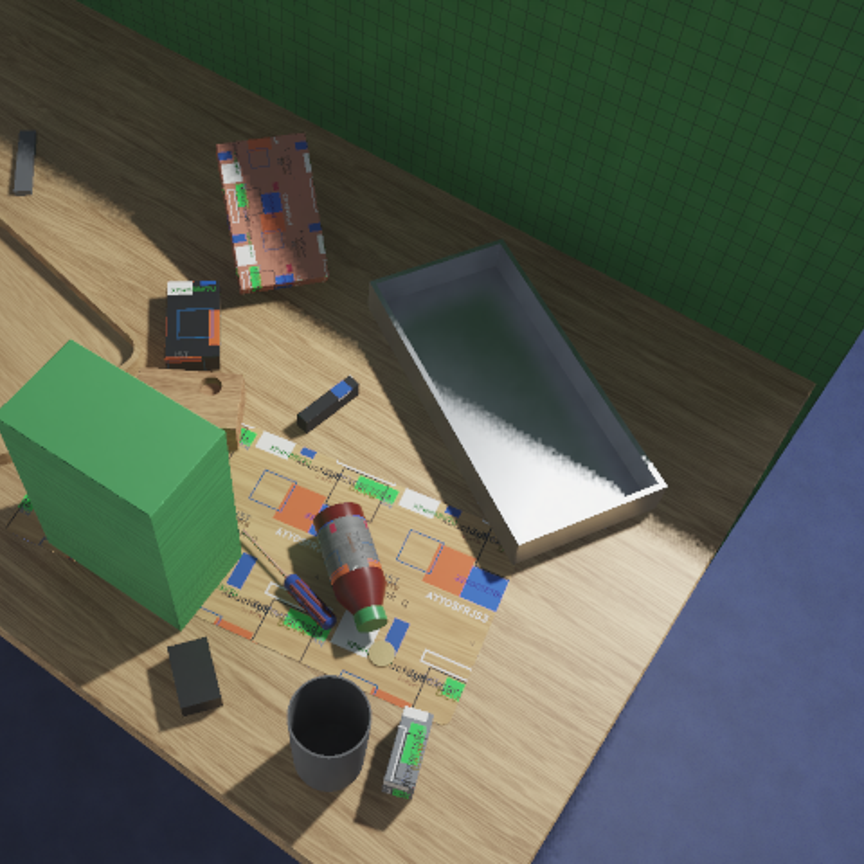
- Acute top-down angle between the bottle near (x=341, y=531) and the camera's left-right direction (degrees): 72
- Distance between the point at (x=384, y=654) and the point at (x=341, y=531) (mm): 121
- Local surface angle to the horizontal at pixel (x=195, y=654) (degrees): 0
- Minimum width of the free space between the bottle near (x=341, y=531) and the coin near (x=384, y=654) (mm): 11
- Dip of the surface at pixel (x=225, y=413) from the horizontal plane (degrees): 0
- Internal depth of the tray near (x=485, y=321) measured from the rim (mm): 38
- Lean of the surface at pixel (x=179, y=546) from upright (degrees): 0
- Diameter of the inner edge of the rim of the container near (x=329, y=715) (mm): 65
